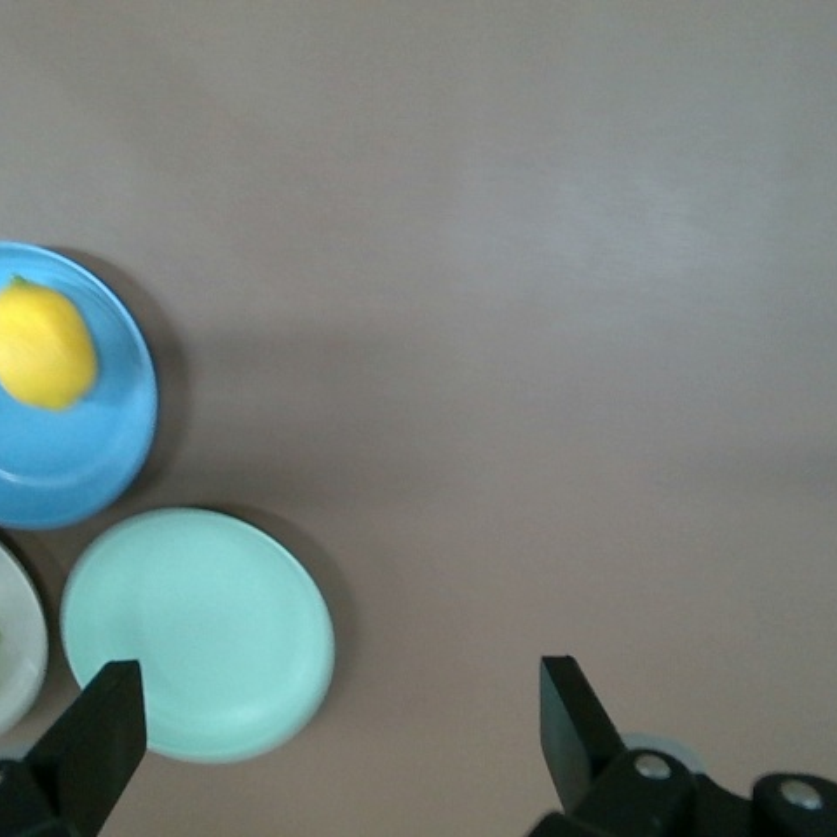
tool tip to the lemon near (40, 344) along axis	0.274 meters
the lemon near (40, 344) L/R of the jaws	left
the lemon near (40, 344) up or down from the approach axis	up
